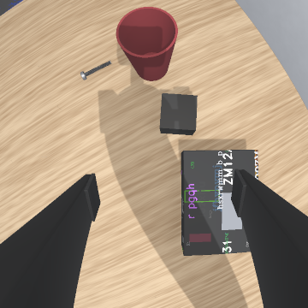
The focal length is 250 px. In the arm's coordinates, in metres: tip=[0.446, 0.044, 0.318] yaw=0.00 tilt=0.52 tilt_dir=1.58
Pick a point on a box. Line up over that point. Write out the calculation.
Box: pixel (213, 201)
Going straight down, the gripper lands at: (166, 175)
Gap right in the image: about 0.062 m
Gap up in the image: about -0.036 m
Image right, in the arm's axes = (cos(yaw), sin(yaw)) = (cos(0.00), sin(0.00)) = (1.000, 0.000)
Image up, in the arm's axes = (-sin(yaw), cos(yaw)) = (0.000, 1.000)
Move = gap right * image right + gap up * image up = 0.062 * (1.000, 0.000) + (-0.036) * (0.000, 1.000) = (0.062, -0.036) m
Target = tip + move = (0.446, 0.044) + (0.062, -0.036) = (0.508, 0.008) m
Distance to move = sqrt(0.062^2 + (-0.036)^2) = 0.072 m
Lined up already (within 0.02 m)? 0.072 >= 0.02, so no
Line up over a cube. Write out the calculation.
Cube: pixel (178, 114)
Going straight down, the gripper lands at: (166, 175)
Gap right in the image: about 0.020 m
Gap up in the image: about 0.084 m
Image right, in the arm's axes = (cos(yaw), sin(yaw)) = (cos(0.00), sin(0.00)) = (1.000, 0.000)
Image up, in the arm's axes = (-sin(yaw), cos(yaw)) = (0.000, 1.000)
Move = gap right * image right + gap up * image up = 0.020 * (1.000, 0.000) + 0.084 * (0.000, 1.000) = (0.020, 0.084) m
Target = tip + move = (0.446, 0.044) + (0.020, 0.084) = (0.466, 0.128) m
Distance to move = sqrt(0.020^2 + 0.084^2) = 0.086 m
Lined up already (within 0.02 m)? 0.086 >= 0.02, so no
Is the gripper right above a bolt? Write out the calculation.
Bolt: pixel (94, 70)
Going straight down, the gripper lands at: (166, 175)
Gap right in the image: about -0.112 m
Gap up in the image: about 0.175 m
Image right, in the arm's axes = (cos(yaw), sin(yaw)) = (cos(0.00), sin(0.00)) = (1.000, 0.000)
Image up, in the arm's axes = (-sin(yaw), cos(yaw)) = (0.000, 1.000)
Move = gap right * image right + gap up * image up = -0.112 * (1.000, 0.000) + 0.175 * (0.000, 1.000) = (-0.112, 0.175) m
Target = tip + move = (0.446, 0.044) + (-0.112, 0.175) = (0.334, 0.219) m
Distance to move = sqrt((-0.112)^2 + 0.175^2) = 0.208 m
Lined up (within 0.02 m)? 0.208 >= 0.02, so no
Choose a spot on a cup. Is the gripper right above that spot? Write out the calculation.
Cup: pixel (148, 39)
Going straight down, the gripper lands at: (166, 175)
Gap right in the image: about -0.019 m
Gap up in the image: about 0.207 m
Image right, in the arm's axes = (cos(yaw), sin(yaw)) = (cos(0.00), sin(0.00)) = (1.000, 0.000)
Image up, in the arm's axes = (-sin(yaw), cos(yaw)) = (0.000, 1.000)
Move = gap right * image right + gap up * image up = -0.019 * (1.000, 0.000) + 0.207 * (0.000, 1.000) = (-0.019, 0.207) m
Target = tip + move = (0.446, 0.044) + (-0.019, 0.207) = (0.427, 0.251) m
Distance to move = sqrt((-0.019)^2 + 0.207^2) = 0.208 m
Lined up (within 0.02 m)? 0.208 >= 0.02, so no
